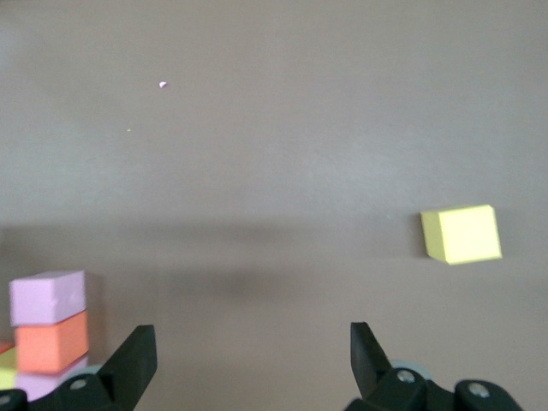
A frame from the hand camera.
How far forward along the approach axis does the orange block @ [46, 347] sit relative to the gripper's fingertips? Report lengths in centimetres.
Something like 26 centimetres.
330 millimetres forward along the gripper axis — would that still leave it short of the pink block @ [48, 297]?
no
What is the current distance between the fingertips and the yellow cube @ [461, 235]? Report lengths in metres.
Around 0.31 metres, I'd say.
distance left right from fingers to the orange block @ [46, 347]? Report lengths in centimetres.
Maybe 29 centimetres to the left.
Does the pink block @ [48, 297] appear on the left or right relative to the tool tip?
I'm going with left.
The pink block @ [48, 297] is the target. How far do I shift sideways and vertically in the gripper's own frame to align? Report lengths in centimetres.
Shift 29 centimetres to the left and 9 centimetres down.
